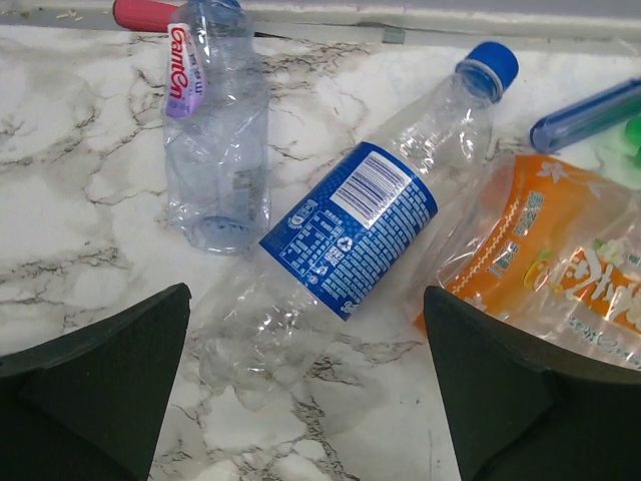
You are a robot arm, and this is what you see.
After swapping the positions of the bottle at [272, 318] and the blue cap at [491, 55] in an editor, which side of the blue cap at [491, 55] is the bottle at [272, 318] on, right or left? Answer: right
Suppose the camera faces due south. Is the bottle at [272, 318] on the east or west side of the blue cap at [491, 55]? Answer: east
